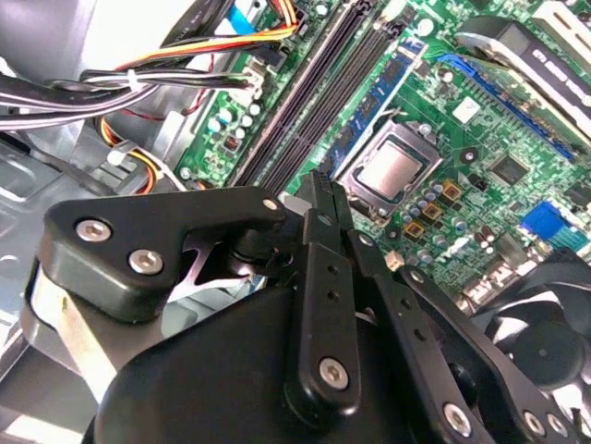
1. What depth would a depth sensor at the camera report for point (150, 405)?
I'd say 2.1 inches.
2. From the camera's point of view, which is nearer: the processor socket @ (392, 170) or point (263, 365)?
Should be point (263, 365).
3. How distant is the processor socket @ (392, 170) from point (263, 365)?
Approximately 7.6 inches.
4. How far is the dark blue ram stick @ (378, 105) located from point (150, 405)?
About 6.3 inches apart.
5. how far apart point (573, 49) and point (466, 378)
Roughly 7.7 inches in a straight line.
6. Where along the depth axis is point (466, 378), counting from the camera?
About 3.9 inches.
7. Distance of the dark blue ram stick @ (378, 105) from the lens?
The depth is 6.9 inches.
